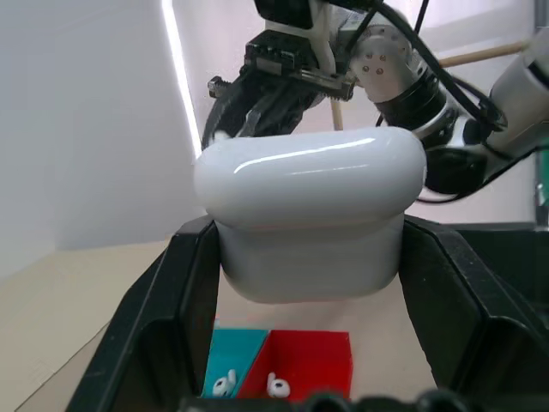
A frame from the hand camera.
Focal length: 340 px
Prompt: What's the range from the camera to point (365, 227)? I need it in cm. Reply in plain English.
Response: Depth: 8.4 cm.

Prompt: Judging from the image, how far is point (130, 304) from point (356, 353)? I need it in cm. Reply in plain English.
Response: Estimated: 27.2 cm.

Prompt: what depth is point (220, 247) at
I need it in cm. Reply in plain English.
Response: Close to 9.4 cm.

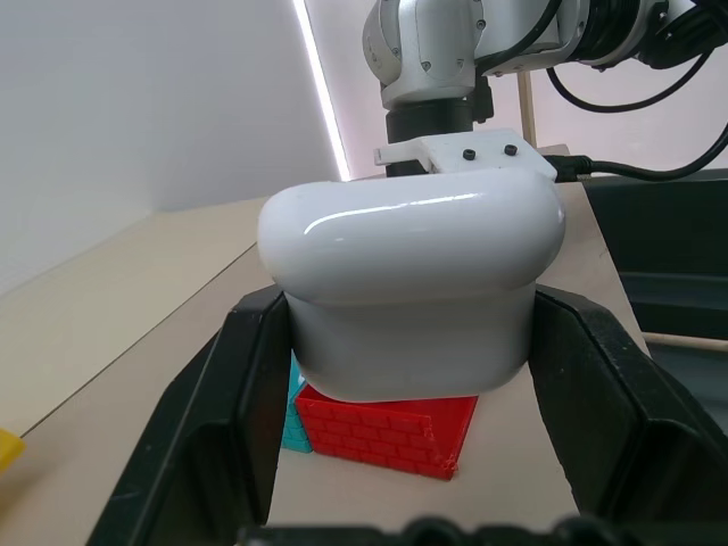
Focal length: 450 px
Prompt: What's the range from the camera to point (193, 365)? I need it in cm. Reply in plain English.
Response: Depth: 6.8 cm.

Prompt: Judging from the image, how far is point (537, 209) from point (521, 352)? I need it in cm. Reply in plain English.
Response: Estimated: 3.2 cm.

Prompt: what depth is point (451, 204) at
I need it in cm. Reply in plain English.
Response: Close to 7.2 cm.

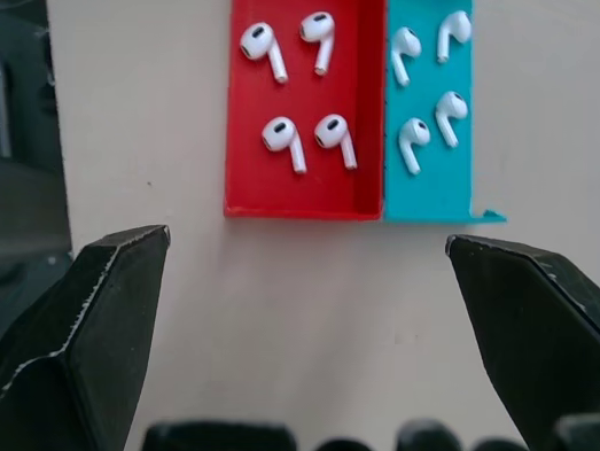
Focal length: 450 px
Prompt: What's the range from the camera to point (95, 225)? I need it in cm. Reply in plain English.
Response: Depth: 20.7 cm.

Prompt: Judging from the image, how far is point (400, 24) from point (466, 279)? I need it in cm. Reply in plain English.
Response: Estimated: 20.0 cm.

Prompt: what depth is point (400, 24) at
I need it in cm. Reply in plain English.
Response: Close to 25.4 cm.

